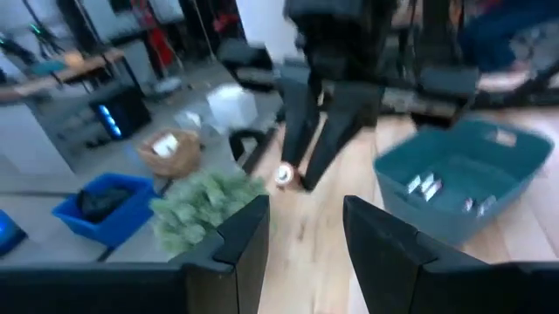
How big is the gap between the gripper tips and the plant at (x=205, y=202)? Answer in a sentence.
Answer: The distance from the fingertips to the plant at (x=205, y=202) is 9.6 inches.
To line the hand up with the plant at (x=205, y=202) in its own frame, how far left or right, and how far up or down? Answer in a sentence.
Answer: To line the gripper up with the plant at (x=205, y=202) in its own frame, it should move 3.9 inches to the left and 4.1 inches down.
